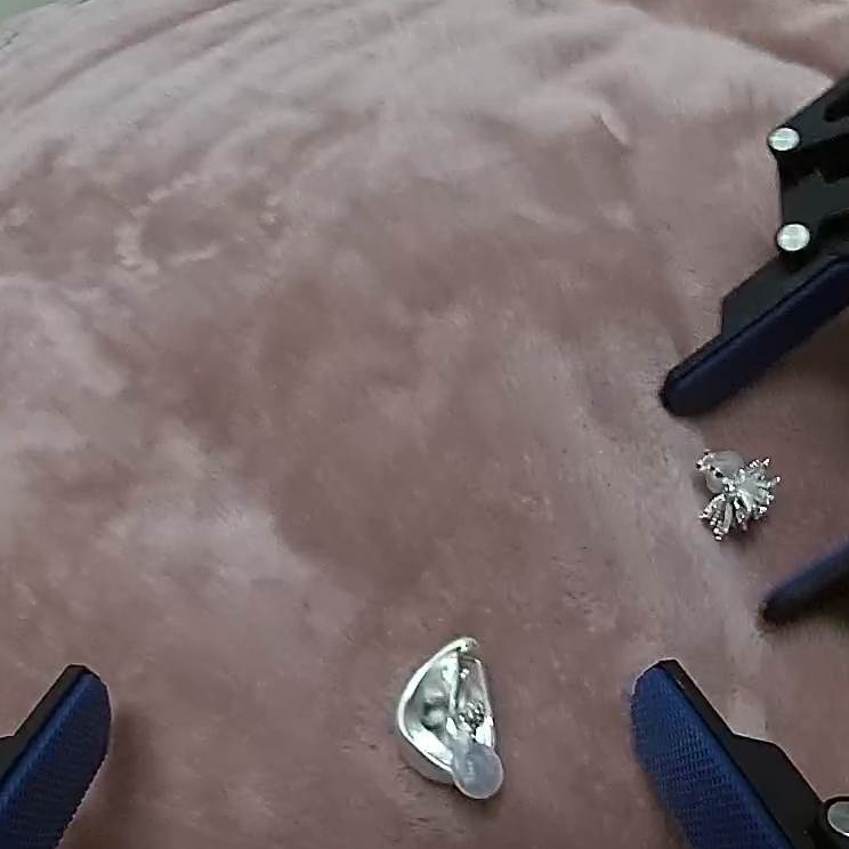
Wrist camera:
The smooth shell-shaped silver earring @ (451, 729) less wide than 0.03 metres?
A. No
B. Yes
B.
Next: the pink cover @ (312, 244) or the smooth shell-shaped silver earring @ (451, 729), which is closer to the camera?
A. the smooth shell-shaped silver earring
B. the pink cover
A.
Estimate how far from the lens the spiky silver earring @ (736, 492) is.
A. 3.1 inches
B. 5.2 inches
B.
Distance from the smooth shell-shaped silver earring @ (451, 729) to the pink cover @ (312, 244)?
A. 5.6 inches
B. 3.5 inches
A.
